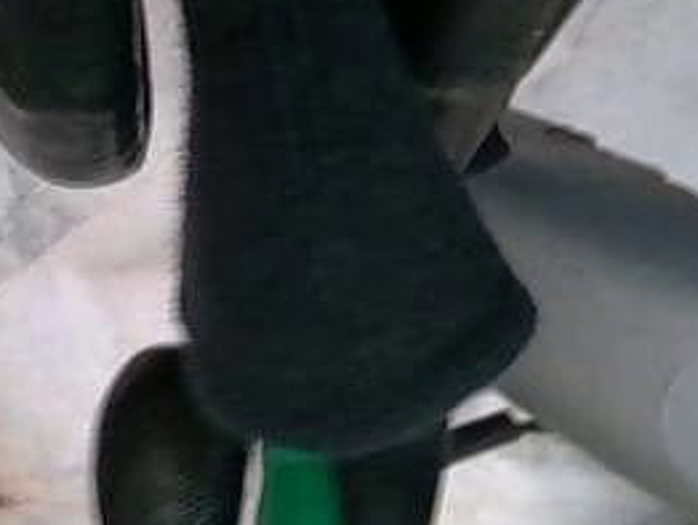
The picture puts the spot at pixel (30, 222) at a depth of 98 cm.
The picture puts the spot at pixel (27, 443) at a depth of 113 cm.
The picture puts the spot at pixel (688, 449) at a depth of 31 cm.
The picture puts the spot at pixel (43, 443) at a depth of 114 cm.
The picture puts the spot at pixel (563, 209) at a depth of 33 cm.
The picture puts the spot at pixel (624, 62) at a depth of 104 cm.
The estimated distance from the spot at pixel (30, 222) to the spot at pixel (43, 443) is 29 cm.
From the lens, the spot at pixel (696, 35) is about 104 cm away.
